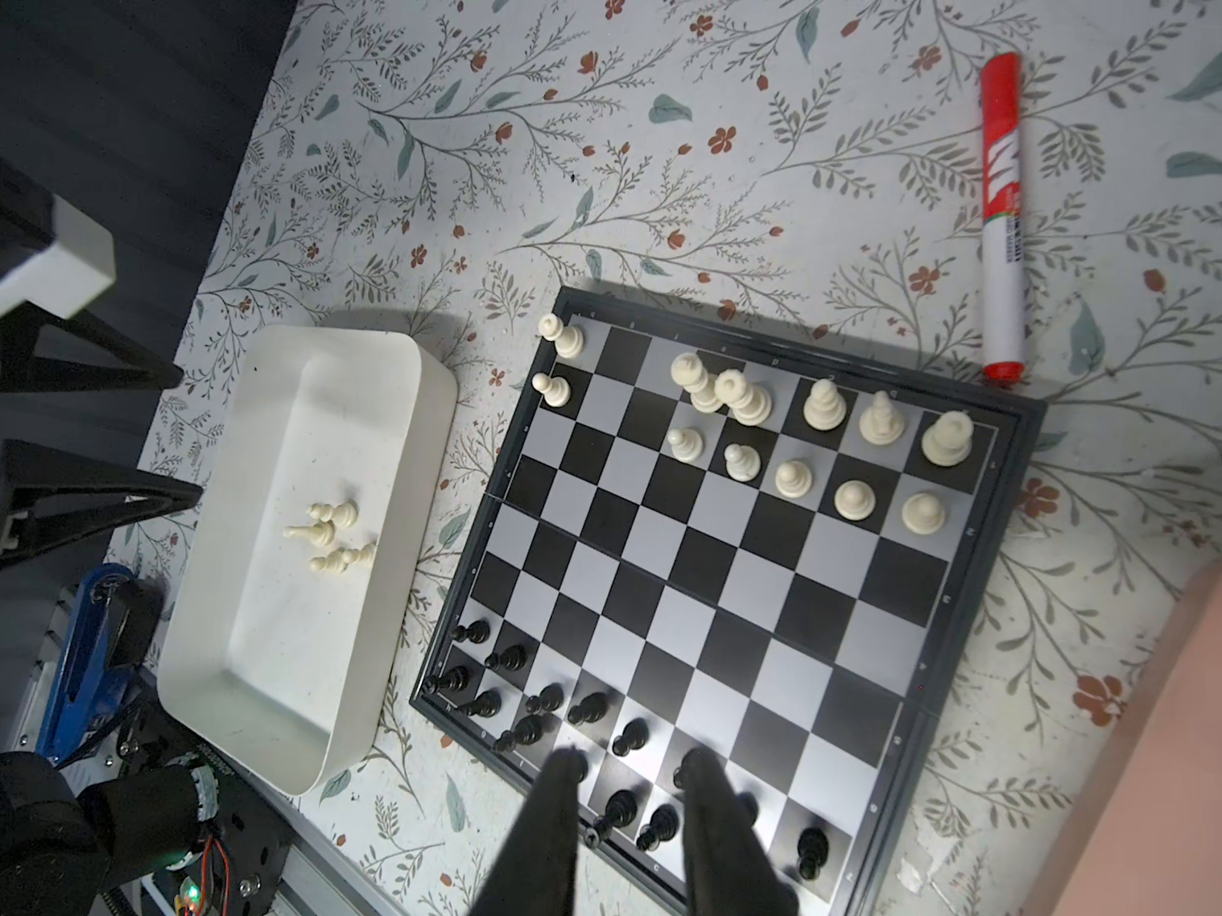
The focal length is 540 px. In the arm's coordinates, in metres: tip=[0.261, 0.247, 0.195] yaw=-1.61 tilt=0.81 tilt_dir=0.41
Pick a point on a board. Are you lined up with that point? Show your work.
Board: at (765, 625)
Where the gripper would land, going straight down: (781, 678)
Error right in the image ≈ -0.005 m
Error up in the image ≈ 0.021 m
Image right, in the arm's axes = (cos(yaw), sin(yaw)) = (cos(-1.61), sin(-1.61)) = (-0.039, -0.999)
Image up, in the arm's axes = (-sin(yaw), cos(yaw)) = (0.999, -0.039)
Move = error right × image right + error up × image up = -0.005 × (-0.039, -0.999) + 0.021 × (0.999, -0.039) = (0.021, 0.004) m
Target = tip + move = (0.261, 0.247) + (0.021, 0.004) = (0.282, 0.251) m
Length of the move = √(0.021² + 0.004²) = 0.021 m
Lined up (within 0.02 m)? 0.021 ≥ 0.02, so no
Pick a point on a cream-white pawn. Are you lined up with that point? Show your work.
Cream-white pawn: at (947, 437)
Where the gripper would land, going straight down: (781, 678)
Error right in the image ≈ 0.073 m
Error up in the image ≈ 0.086 m
Image right, in the arm's axes = (cos(yaw), sin(yaw)) = (cos(-1.61), sin(-1.61)) = (-0.039, -0.999)
Image up, in the arm's axes = (-sin(yaw), cos(yaw)) = (0.999, -0.039)
Move = error right × image right + error up × image up = 0.073 × (-0.039, -0.999) + 0.086 × (0.999, -0.039) = (0.083, -0.076) m
Target = tip + move = (0.261, 0.247) + (0.083, -0.076) = (0.344, 0.171) m
Length of the move = √(0.083² + (-0.076)²) = 0.113 m
Lined up (within 0.02 m)? 0.113 ≥ 0.02, so no
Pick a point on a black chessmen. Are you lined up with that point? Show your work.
Black chessmen: at (662, 827)
Where the gripper would land, going straight down: (781, 678)
Error right in the image ≈ -0.055 m
Error up in the image ≈ -0.060 m
Image right, in the arm's axes = (cos(yaw), sin(yaw)) = (cos(-1.61), sin(-1.61)) = (-0.039, -0.999)
Image up, in the arm's axes = (-sin(yaw), cos(yaw)) = (0.999, -0.039)
Move = error right × image right + error up × image up = -0.055 × (-0.039, -0.999) + (-0.060) × (0.999, -0.039) = (-0.058, 0.057) m
Target = tip + move = (0.261, 0.247) + (-0.058, 0.057) = (0.203, 0.304) m
Length of the move = √((-0.058)² + 0.057²) = 0.081 m
Lined up (within 0.02 m)? 0.081 ≥ 0.02, so no
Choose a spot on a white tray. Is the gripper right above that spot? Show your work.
White tray: at (281, 638)
Where the gripper would land, going straight down: (781, 678)
Error right in the image ≈ -0.364 m
Error up in the image ≈ 0.011 m
Image right, in the arm's axes = (cos(yaw), sin(yaw)) = (cos(-1.61), sin(-1.61)) = (-0.039, -0.999)
Image up, in the arm's axes = (-sin(yaw), cos(yaw)) = (0.999, -0.039)
Move = error right × image right + error up × image up = -0.364 × (-0.039, -0.999) + 0.011 × (0.999, -0.039) = (0.025, 0.363) m
Target = tip + move = (0.261, 0.247) + (0.025, 0.363) = (0.286, 0.610) m
Length of the move = √(0.025² + 0.363²) = 0.364 m
Lined up (within 0.02 m)? 0.364 ≥ 0.02, so no
